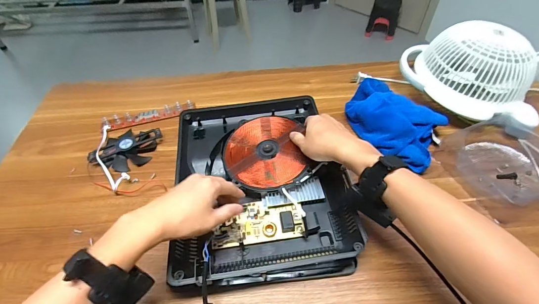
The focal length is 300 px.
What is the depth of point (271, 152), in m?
0.514
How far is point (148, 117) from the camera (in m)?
0.654
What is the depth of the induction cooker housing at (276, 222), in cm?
51.9
